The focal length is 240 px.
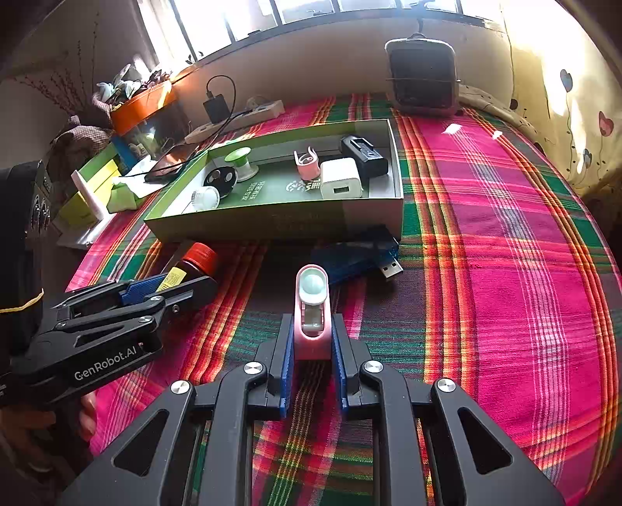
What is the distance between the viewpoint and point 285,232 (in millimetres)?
177

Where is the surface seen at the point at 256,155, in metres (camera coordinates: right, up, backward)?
(-0.069, 0.136, -0.284)

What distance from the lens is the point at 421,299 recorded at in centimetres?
12.7

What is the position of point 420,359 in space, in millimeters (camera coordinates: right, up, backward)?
(57, -50, -106)

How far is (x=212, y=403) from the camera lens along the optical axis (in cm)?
6.2

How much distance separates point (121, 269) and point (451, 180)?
381mm

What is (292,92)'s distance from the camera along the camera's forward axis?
0.491 meters

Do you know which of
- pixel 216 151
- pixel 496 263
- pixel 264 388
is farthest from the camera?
pixel 216 151

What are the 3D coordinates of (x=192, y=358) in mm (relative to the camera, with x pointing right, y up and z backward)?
(-78, -65, -137)

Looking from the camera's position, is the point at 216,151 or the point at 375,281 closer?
the point at 375,281

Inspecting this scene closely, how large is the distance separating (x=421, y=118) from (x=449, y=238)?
266 millimetres

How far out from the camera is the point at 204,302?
0.150m

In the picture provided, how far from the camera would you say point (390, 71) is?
10.64 inches

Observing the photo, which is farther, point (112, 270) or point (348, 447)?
point (112, 270)

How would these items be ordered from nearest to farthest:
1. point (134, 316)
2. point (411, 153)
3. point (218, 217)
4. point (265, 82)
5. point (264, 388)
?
point (264, 388) → point (134, 316) → point (218, 217) → point (411, 153) → point (265, 82)

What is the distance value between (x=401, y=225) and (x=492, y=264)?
7.0cm

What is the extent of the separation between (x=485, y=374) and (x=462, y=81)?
0.592 meters

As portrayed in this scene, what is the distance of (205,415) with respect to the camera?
2.40 inches

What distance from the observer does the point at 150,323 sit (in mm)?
87

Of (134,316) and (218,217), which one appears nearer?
(134,316)

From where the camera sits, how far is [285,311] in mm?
145

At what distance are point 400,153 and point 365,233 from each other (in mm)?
142

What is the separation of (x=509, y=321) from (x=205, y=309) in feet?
0.663
